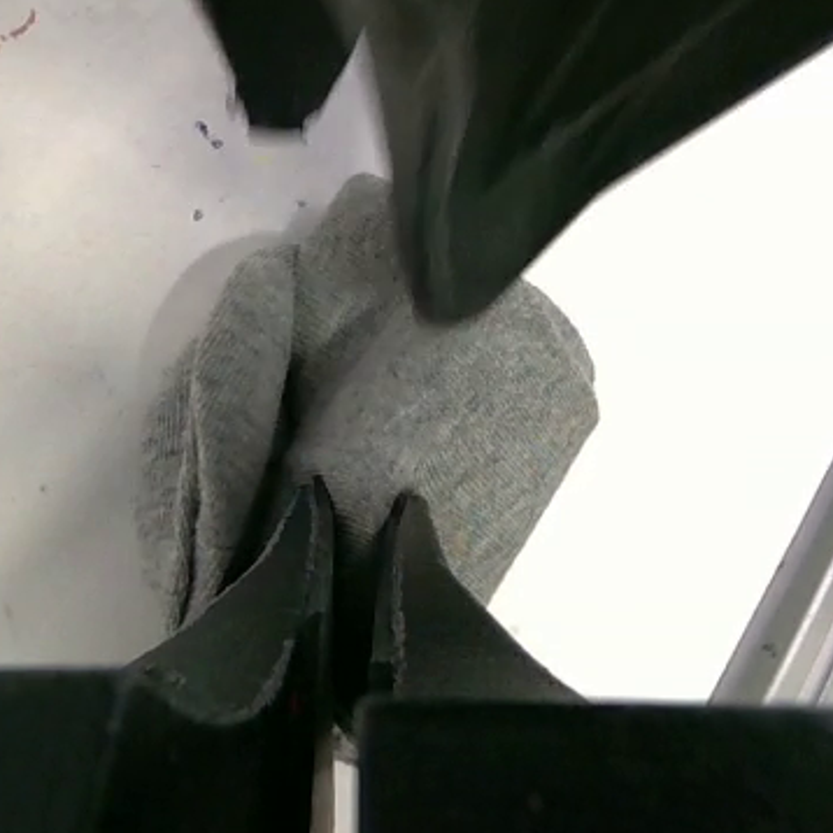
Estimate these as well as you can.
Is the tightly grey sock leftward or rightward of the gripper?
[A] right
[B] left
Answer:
B
